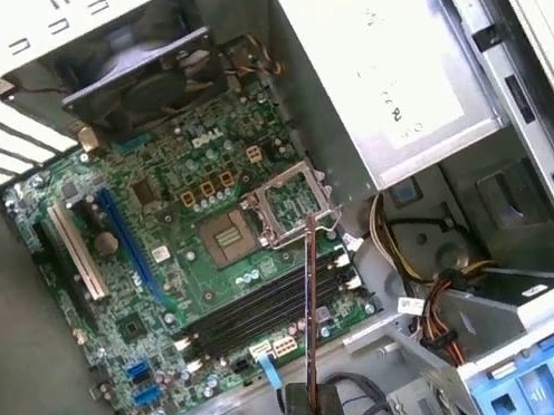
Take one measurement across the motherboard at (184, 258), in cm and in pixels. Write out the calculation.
True span ≈ 24.8 cm
Edge pixels: (64, 314), (328, 191)
Span in the image = √((328 − 64)² + (314 − 191)²) = 291 px
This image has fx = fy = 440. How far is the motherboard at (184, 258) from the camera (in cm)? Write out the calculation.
Depth = focal length × true span / span in the image = 440 × 24.8 / 291 = 37.5 cm
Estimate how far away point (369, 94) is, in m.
0.236
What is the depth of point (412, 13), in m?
0.235
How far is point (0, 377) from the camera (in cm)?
27.9
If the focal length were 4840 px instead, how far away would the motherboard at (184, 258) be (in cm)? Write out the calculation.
Depth = focal length × true span / span in the image = 4840 × 24.8 / 291 = 412.5 cm
